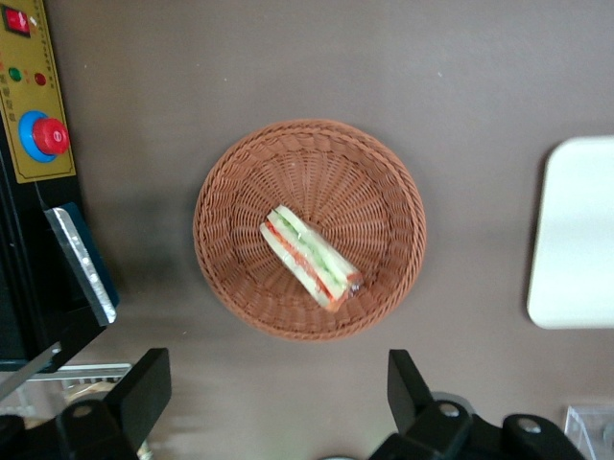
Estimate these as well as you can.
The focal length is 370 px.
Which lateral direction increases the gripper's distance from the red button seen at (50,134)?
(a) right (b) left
a
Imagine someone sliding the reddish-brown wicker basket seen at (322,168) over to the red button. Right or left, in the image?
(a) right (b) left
b
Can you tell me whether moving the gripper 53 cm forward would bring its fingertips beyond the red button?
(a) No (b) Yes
b
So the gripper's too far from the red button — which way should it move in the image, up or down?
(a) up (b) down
a
